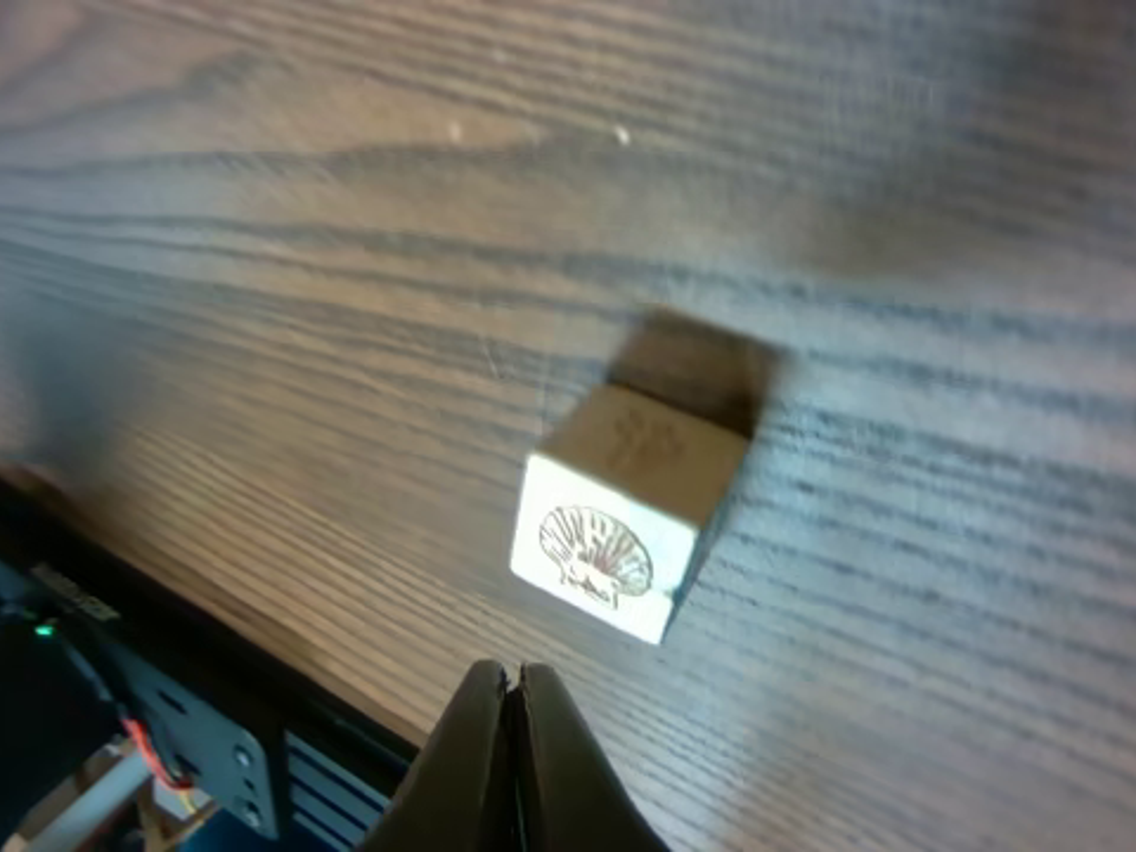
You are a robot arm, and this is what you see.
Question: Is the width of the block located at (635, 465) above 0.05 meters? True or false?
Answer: false

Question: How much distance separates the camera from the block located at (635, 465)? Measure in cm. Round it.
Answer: approx. 13 centimeters

